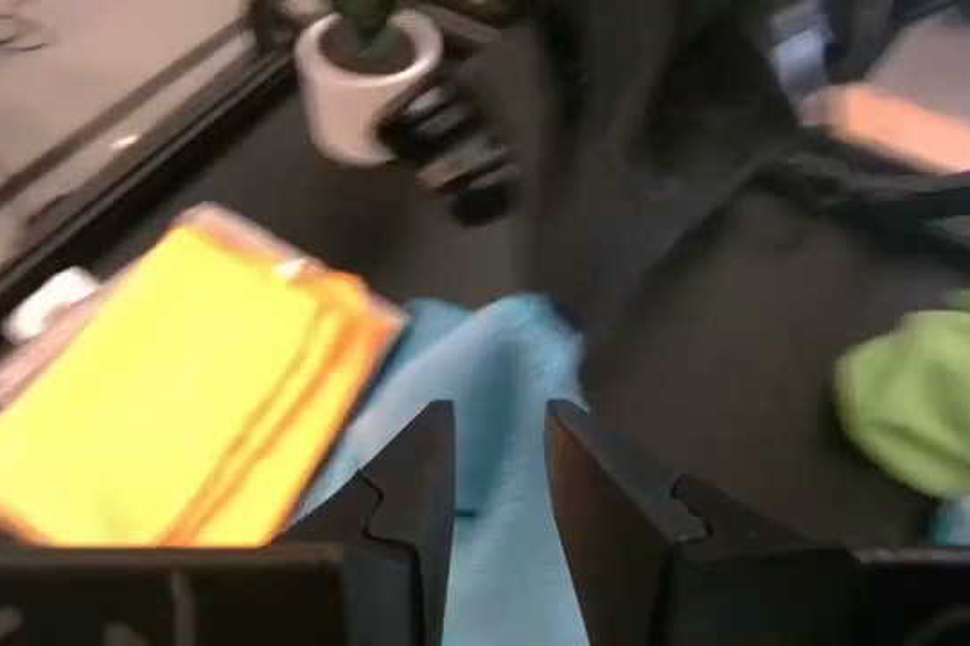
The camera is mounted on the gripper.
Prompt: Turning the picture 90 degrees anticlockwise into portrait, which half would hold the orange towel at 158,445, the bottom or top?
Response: bottom

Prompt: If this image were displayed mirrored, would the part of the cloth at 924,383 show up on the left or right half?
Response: left

